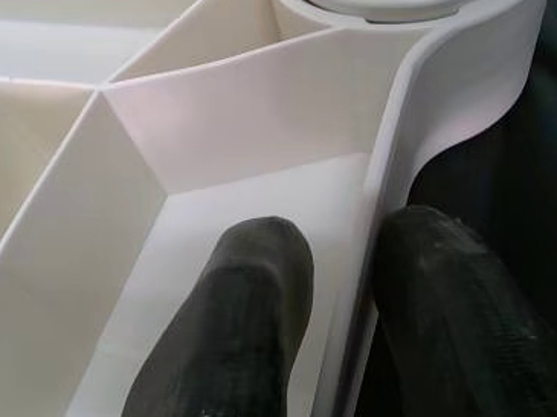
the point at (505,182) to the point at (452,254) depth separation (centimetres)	7.0
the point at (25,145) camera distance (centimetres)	16.3
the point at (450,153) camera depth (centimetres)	15.8
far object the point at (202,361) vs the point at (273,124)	point at (273,124)
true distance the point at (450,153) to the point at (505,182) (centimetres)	1.7
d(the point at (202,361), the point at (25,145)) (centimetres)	12.0
